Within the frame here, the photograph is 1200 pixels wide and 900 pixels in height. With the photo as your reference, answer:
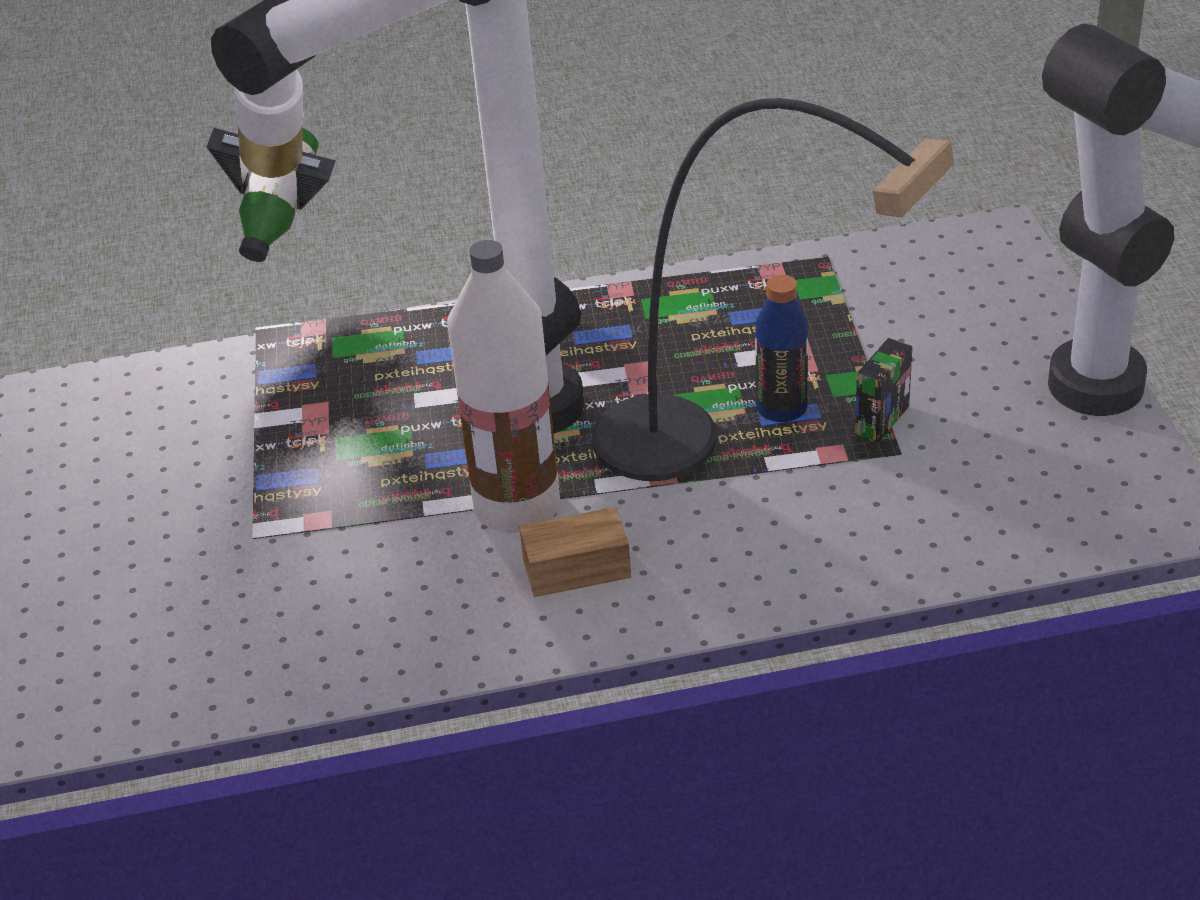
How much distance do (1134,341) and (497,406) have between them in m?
1.622

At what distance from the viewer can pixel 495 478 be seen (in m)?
1.890

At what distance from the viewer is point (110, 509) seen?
2.000m

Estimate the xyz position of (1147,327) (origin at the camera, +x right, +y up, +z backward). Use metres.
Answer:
(0.886, 0.198, -3.158)

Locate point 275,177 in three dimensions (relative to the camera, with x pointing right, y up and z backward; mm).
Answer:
(-338, 284, -2034)

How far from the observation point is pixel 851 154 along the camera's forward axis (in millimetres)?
3596

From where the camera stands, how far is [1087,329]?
6.476 ft

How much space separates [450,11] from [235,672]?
255.0cm

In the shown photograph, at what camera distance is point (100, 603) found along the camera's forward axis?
1897 millimetres

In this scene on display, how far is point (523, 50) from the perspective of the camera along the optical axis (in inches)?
69.92

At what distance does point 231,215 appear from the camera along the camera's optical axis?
357.0 cm

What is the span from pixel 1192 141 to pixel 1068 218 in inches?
5.54

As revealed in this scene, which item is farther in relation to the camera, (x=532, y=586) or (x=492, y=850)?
(x=532, y=586)

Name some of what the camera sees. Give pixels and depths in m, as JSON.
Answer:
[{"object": "block", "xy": [575, 551], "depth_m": 1.845}]

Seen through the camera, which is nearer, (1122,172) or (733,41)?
(1122,172)

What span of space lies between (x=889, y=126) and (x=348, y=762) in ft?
7.757

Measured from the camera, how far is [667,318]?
7.160 ft

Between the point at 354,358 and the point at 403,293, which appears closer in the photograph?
the point at 354,358
